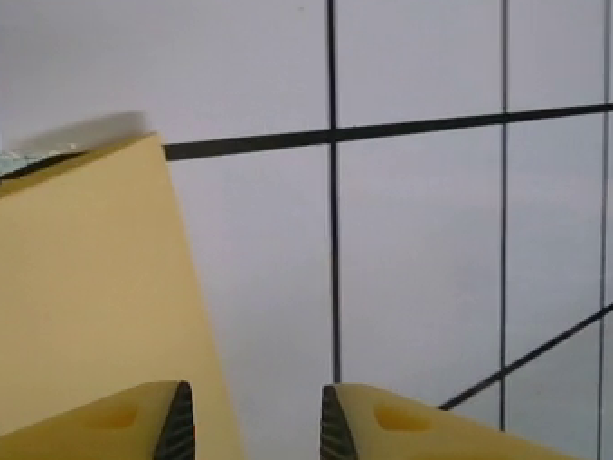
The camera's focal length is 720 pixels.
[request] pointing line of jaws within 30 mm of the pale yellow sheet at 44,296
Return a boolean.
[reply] false
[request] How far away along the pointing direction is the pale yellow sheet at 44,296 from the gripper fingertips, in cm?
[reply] 4.7
